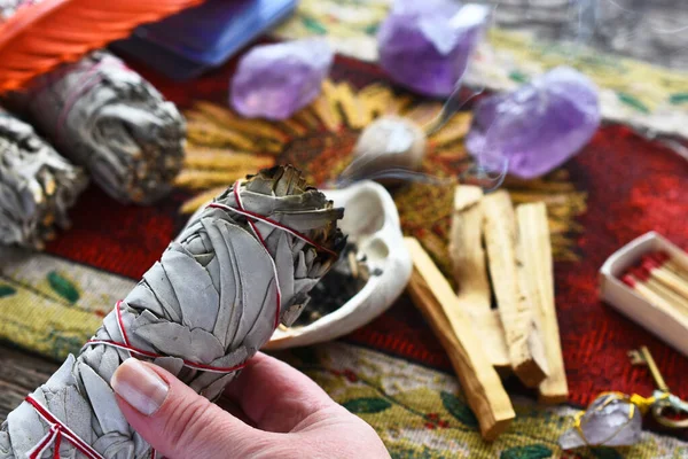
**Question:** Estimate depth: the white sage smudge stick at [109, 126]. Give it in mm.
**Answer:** It's roughly 443 mm from the lens.

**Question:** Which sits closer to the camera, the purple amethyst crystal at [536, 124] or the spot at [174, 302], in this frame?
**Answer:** That's the spot at [174, 302].

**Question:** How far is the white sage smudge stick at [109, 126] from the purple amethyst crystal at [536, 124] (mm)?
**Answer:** The distance is about 176 mm.

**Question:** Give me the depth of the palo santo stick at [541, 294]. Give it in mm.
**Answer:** The camera is 417 mm from the palo santo stick at [541, 294].

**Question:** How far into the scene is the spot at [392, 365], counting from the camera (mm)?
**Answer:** 406 mm from the camera.

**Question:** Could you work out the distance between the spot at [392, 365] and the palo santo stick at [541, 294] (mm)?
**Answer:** Just about 62 mm.

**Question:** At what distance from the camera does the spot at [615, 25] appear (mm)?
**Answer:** Estimated at 589 mm.

